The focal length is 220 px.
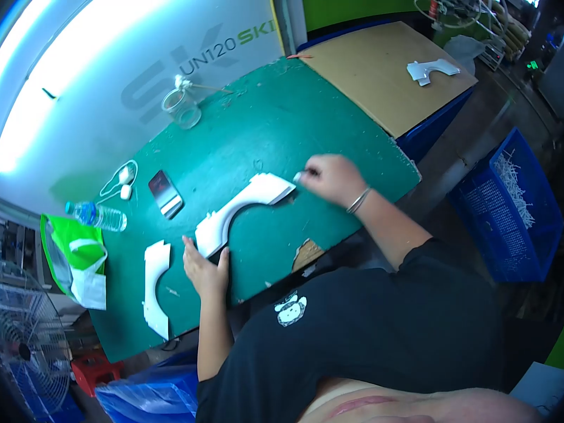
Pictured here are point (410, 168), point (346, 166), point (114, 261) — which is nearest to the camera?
point (346, 166)

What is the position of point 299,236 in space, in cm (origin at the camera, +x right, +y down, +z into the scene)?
(3.8, 5.6, 47.3)

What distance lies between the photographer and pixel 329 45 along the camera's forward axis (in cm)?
58.5

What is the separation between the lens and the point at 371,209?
0.38 metres

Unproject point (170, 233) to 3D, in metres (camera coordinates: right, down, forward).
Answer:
(-0.299, 0.059, 0.526)

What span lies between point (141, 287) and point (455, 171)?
1815mm

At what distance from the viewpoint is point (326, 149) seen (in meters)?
0.50

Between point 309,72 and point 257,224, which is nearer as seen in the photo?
point 257,224

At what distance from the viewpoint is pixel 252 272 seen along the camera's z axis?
0.47 m

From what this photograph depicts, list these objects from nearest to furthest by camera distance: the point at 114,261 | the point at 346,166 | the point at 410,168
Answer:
the point at 346,166 < the point at 410,168 < the point at 114,261

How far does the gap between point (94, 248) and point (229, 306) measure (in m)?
0.51

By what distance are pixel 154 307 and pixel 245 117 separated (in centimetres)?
58.9

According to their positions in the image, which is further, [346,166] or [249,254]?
[249,254]

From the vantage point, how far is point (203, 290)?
0.43 m

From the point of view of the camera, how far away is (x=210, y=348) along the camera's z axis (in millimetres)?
376

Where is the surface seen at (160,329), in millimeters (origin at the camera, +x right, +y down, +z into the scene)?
(-327, 318, 449)

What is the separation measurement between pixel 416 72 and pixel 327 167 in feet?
1.67

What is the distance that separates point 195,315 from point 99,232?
0.49 m

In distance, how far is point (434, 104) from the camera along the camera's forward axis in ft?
1.55

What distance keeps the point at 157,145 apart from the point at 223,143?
26.4cm

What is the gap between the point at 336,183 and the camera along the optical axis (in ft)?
1.22

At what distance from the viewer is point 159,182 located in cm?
55.6

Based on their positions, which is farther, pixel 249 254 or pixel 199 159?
pixel 199 159
